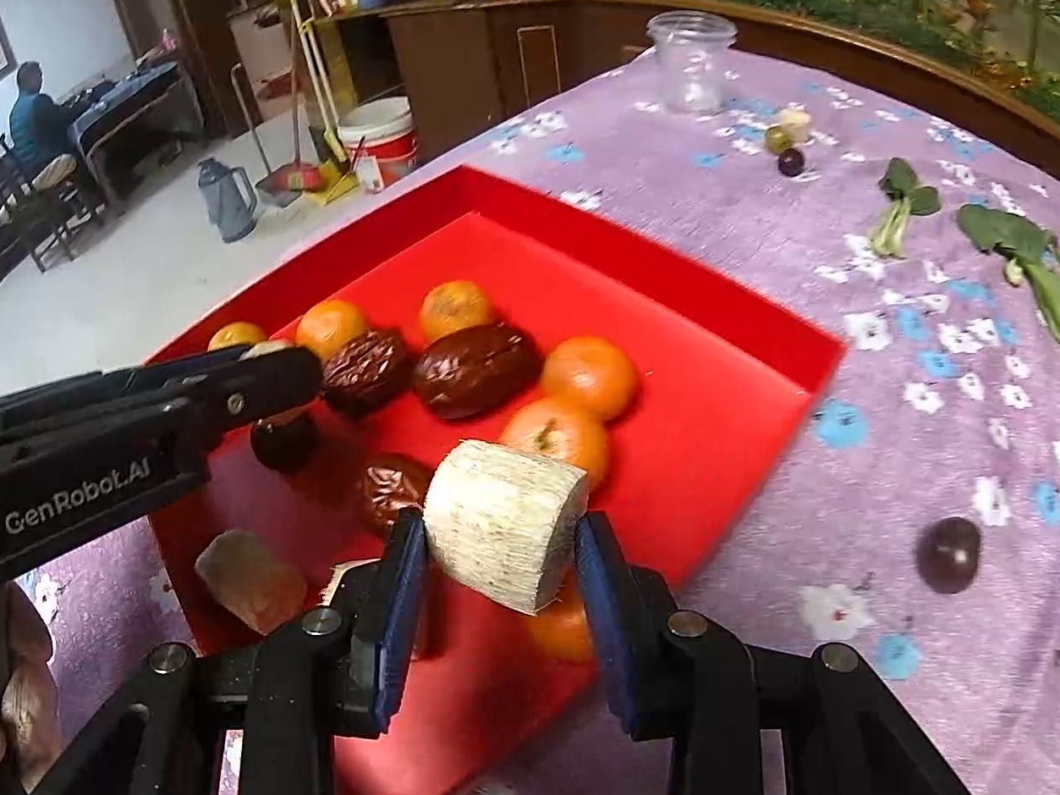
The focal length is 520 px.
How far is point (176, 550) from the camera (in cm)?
16.0
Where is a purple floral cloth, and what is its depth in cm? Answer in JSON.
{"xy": [911, 394], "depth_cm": 18.2}
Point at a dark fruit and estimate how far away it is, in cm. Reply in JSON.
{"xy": [789, 162], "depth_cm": 30.2}
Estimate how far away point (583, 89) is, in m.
0.428
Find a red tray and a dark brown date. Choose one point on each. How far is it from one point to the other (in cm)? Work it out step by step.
Red tray: at (733, 372), depth ≈ 20.5 cm
Dark brown date: at (469, 372), depth ≈ 19.5 cm
Offset across the image ≈ 11.1 cm
Depth offset = 20.5 − 19.5 = 1.0 cm
Straight-line distance = √(offset across the image² + depth offset²) = √(11.1² + 1.0²) = 11.1 cm
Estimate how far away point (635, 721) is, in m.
0.065
